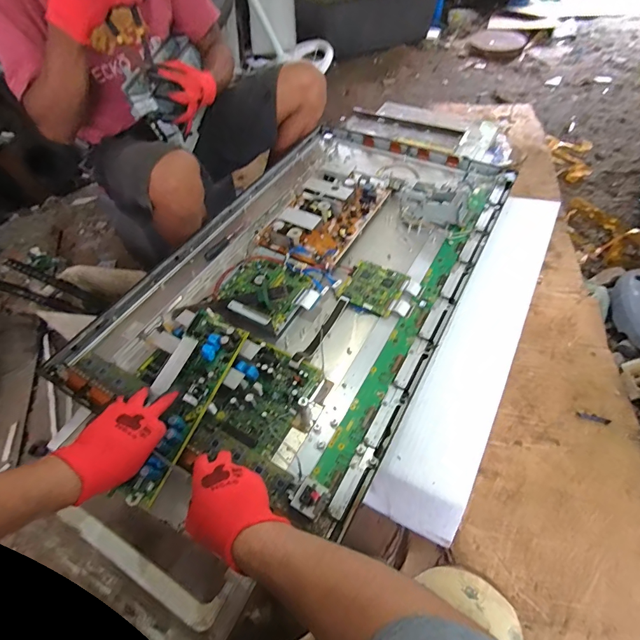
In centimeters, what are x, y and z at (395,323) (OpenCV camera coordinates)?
(14.6, 0.7, 72.1)

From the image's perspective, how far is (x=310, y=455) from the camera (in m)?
0.581

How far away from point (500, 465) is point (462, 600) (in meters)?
0.600

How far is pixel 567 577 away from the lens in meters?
0.721

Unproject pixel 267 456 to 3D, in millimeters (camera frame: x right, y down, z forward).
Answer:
(-81, 210, 575)

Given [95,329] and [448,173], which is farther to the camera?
[448,173]

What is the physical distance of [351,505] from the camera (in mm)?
525

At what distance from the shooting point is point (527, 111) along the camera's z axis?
1.738 meters

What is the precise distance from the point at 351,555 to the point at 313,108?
1.111m

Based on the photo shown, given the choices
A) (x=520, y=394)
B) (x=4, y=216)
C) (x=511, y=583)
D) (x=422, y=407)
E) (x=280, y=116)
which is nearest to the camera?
(x=422, y=407)

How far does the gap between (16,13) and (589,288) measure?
1.636 metres

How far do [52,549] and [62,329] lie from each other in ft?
2.121

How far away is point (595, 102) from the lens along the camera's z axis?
5.655ft

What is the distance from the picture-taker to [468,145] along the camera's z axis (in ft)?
3.706

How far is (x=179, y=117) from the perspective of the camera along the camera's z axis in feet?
2.784

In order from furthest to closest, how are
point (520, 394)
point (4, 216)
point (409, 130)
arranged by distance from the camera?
point (4, 216)
point (409, 130)
point (520, 394)

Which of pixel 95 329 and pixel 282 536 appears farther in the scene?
pixel 95 329

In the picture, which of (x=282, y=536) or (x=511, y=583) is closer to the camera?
(x=282, y=536)

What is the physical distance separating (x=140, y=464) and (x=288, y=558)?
242mm

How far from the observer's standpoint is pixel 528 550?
0.748 meters

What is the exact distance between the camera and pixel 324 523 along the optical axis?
20.73 inches

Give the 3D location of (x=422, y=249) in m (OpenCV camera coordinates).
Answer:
(0.233, -0.160, 0.850)

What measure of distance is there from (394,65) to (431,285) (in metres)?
1.981
